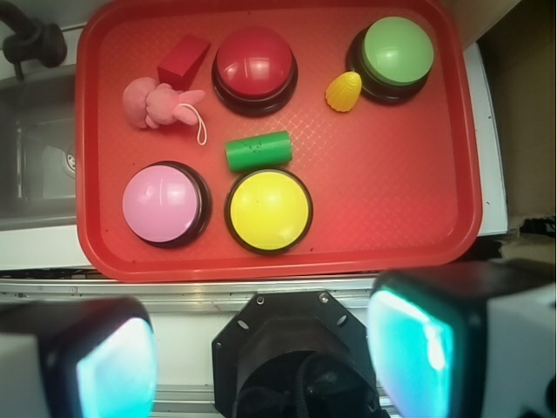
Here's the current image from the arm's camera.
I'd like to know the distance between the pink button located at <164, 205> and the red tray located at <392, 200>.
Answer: Just about 22.8 cm.
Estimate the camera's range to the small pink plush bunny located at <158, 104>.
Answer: It's roughly 26.4 cm from the lens.
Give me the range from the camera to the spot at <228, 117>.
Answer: Roughly 30.0 cm.
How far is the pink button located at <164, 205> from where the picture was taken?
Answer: 26.6 cm, roughly.
